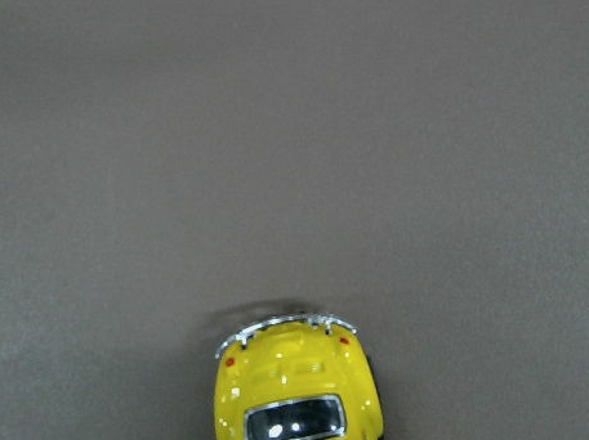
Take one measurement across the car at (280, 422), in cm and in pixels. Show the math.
Physical size: about 4.6 cm
Endpoints: (215, 432), (381, 409)
Apparent size = sqrt((381 - 215)^2 + (432 - 409)^2) = 168 px
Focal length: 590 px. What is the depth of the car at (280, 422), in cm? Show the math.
Depth = focal length * physical size / apparent size = 590 * 4.6 / 168 = 16.2 cm
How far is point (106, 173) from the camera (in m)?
0.189
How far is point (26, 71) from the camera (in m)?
0.190
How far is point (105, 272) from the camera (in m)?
0.189
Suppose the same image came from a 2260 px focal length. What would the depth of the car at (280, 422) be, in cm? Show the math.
Depth = focal length * physical size / apparent size = 2260 * 4.6 / 168 = 61.9 cm
